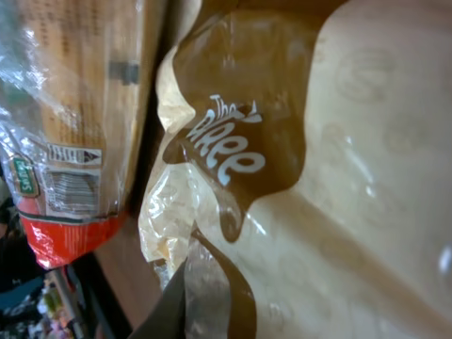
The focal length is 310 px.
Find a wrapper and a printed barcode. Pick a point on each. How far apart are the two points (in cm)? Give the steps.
Wrapper: at (56, 53), depth ≈ 10.3 cm
Printed barcode: at (72, 186), depth ≈ 15.7 cm
Difference across the image ≈ 5.4 cm
Depth difference = 15.7 - 10.3 = 5.4 cm
Total distance = √(difference across the image² + depth difference²) = √(5.4² + 5.4²) = 7.6 cm
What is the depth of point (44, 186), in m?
0.157
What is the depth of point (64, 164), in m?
0.144
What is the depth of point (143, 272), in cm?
24.8
